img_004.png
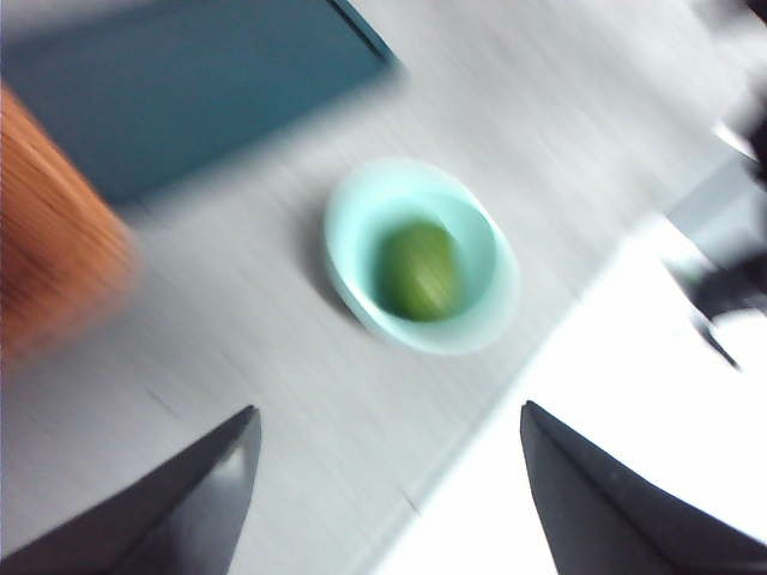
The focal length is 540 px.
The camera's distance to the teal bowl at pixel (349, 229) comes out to 364 millimeters.
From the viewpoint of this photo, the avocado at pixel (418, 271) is 343 millimeters away.
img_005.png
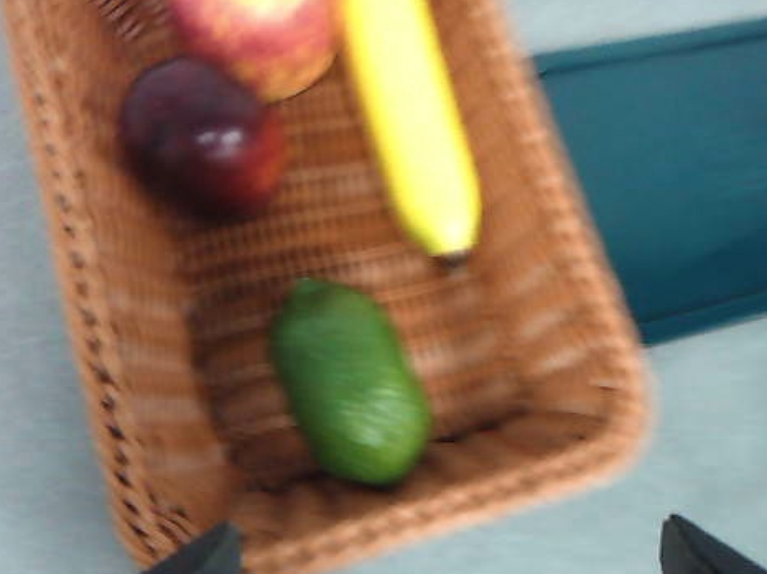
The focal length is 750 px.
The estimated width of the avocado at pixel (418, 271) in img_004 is 56 millimeters.
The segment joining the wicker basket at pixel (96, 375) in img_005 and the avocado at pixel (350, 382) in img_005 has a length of 85 millimeters.
